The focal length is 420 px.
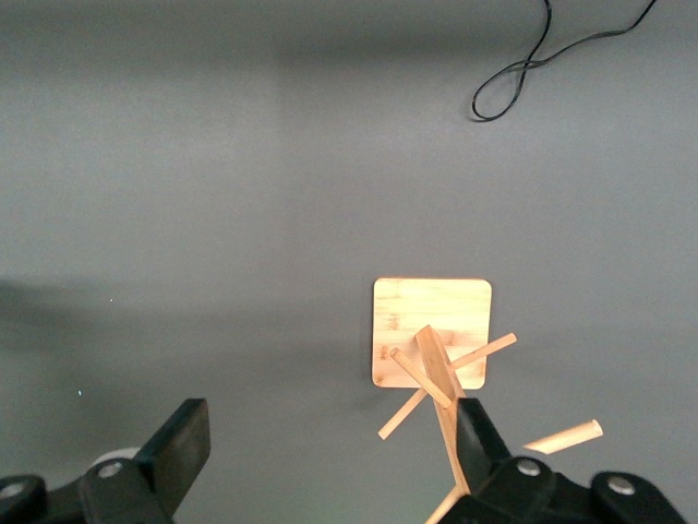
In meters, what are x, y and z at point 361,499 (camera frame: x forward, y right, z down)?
(0.651, 0.015, 0.366)

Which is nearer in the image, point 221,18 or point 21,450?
point 221,18

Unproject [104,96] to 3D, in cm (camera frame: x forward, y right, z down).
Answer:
(55.7, -33.0, -22.2)

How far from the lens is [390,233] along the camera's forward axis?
574mm

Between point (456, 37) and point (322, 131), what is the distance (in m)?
0.205

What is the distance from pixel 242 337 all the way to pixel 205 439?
0.475 metres

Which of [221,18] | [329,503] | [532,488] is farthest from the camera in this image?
[329,503]

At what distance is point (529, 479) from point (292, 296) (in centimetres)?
51.3

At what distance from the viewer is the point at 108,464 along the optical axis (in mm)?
106

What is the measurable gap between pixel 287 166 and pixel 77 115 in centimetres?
29.1

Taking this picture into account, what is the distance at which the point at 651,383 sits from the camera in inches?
23.56

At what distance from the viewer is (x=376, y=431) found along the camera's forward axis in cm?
62.9

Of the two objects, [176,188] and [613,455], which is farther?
[613,455]

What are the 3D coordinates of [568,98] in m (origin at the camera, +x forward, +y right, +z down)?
(0.534, 0.276, -0.210)

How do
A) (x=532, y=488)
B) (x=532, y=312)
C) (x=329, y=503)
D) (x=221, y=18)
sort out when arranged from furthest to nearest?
(x=329, y=503), (x=532, y=312), (x=221, y=18), (x=532, y=488)

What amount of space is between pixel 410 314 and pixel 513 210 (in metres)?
0.197

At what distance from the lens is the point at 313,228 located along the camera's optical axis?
57.8 cm

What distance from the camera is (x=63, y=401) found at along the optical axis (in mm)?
641

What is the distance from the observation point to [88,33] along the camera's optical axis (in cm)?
54.3

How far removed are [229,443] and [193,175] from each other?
40.3 centimetres

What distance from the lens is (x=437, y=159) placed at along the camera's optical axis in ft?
1.819

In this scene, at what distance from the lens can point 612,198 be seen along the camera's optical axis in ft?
1.817

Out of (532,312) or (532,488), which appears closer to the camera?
(532,488)
